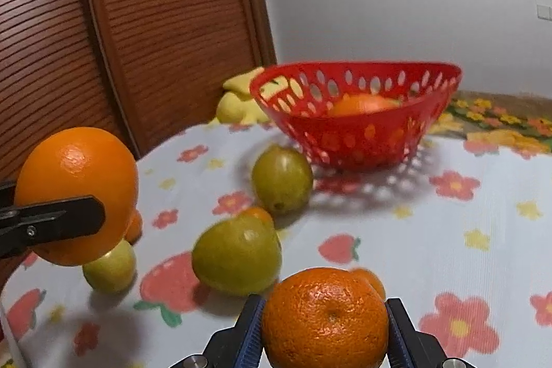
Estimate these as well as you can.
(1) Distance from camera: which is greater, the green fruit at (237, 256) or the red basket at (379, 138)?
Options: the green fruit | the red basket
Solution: the red basket
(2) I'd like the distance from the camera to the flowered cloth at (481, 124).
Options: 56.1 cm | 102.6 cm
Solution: 102.6 cm
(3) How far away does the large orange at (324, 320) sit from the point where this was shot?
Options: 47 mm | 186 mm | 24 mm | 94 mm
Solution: 94 mm
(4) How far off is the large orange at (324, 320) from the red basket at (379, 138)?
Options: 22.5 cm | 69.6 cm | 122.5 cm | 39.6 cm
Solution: 22.5 cm
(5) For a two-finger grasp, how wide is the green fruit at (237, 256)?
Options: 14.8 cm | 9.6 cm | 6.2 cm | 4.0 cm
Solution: 6.2 cm
